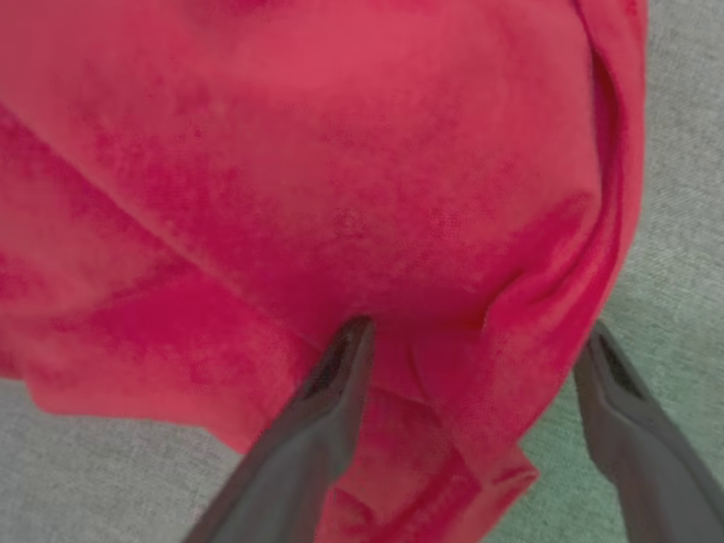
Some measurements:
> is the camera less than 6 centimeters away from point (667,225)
No.
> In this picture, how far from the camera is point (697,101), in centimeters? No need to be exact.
11 centimeters.
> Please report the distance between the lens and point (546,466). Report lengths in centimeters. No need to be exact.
12 centimeters.
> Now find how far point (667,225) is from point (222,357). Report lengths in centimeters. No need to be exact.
12 centimeters.
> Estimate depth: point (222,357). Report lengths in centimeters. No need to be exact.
13 centimeters.
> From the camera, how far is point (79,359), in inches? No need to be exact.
5 inches.
